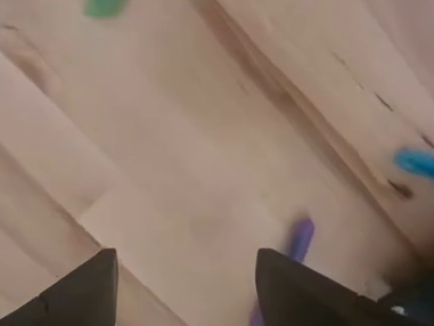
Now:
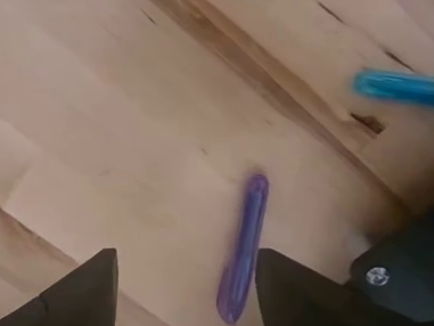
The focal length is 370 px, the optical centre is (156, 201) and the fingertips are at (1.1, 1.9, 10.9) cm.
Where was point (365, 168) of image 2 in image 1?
[394, 225]
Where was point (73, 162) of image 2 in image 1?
[149, 189]
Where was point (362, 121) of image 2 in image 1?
[396, 187]
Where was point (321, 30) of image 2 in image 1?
[375, 114]
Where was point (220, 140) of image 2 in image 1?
[277, 188]
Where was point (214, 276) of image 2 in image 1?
[251, 301]
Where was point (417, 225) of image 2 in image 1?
out of view
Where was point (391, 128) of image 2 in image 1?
[419, 196]
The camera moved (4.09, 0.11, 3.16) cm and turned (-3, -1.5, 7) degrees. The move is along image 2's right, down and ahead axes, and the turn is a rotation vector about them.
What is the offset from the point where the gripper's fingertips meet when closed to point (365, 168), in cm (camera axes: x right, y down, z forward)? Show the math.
In image 1: (394, 225)
Lens distortion: small
With the camera's turn undone = (394, 225) rotated by (3, 1.5, -7) degrees = (408, 176)
Parallax in x = 408 - 365 = 43 px
Pixels from centre = 408 - 156 = 252 px
Depth = (focal length × move right - pixels from centre × move ahead) / parallax = (370 × 4.09 - 252 × 3.16) / 43 = (1513.3 - 796.32) / 43 = 716.98 / 43 = 16.7 cm
Right of the camera = (x - centre x) × depth / focal length = (365 - 156) × 16.7 / 370 = 9.4 cm
Down from the camera = (y - centre y) × depth / focal length = (168 - 201) × 16.7 / 370 = -1.5 cm
From the fingertips = (right, down, depth) - fingertips = (9.4, -1.5, 16.7) - (1.1, 1.9, 10.9) = (8.3, -3.4, 5.8) cm
Is that point where the fingertips would close? no
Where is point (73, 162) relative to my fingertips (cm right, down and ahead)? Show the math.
In image 1: (149, 189)
Lens distortion: small
With the camera's turn undone = (149, 189) rotated by (3, 1.5, -7) degrees = (156, 170)
Parallax in x = 156 - 73 = 83 px
Pixels from centre = 156 - 156 = 0 px
Depth = (focal length × move right - pixels from centre × move ahead) / parallax = (370 × 4.09 - 0 × 3.16) / 83 = (1513.3 - 0) / 83 = 1513.3 / 83 = 18.2 cm
Right of the camera = (x - centre x) × depth / focal length = (73 - 156) × 18.2 / 370 = -4.1 cm
Down from the camera = (y - centre y) × depth / focal length = (162 - 201) × 18.2 / 370 = -1.9 cm
From the fingertips = (right, down, depth) - fingertips = (-4.1, -1.9, 18.2) - (1.1, 1.9, 10.9) = (-5.2, -3.8, 7.3) cm
Is that point where the fingertips would close? no
